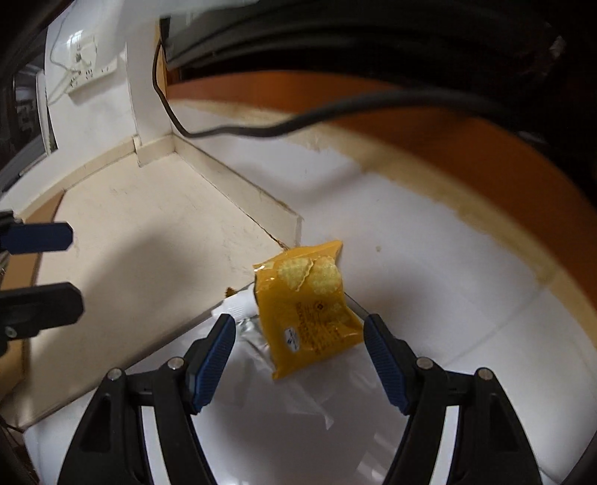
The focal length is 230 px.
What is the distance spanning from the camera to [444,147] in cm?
7.9

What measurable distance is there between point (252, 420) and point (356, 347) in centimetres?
8.7

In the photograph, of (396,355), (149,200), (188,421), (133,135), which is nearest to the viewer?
(188,421)

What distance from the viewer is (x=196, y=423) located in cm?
10.6

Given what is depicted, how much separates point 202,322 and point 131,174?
1.225 ft

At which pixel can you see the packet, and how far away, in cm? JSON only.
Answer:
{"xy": [310, 317], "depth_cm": 13.3}

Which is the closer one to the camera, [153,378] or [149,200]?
[153,378]

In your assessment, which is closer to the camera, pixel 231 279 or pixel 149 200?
pixel 231 279

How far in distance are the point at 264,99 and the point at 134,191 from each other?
11.06 inches

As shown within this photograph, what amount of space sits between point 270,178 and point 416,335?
176mm

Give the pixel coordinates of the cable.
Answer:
[280, 129]

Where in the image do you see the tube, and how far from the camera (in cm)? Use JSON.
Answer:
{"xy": [241, 302], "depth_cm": 16.1}

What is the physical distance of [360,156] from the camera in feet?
0.387

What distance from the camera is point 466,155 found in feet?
0.237

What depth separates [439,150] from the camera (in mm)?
81

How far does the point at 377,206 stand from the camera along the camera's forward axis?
0.126 m

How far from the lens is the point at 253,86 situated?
0.473 ft

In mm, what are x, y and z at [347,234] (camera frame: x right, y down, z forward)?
(33, -15, 157)

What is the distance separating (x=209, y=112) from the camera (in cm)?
21.2

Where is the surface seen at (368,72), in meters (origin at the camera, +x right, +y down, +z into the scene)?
(0.039, -0.104, 0.095)
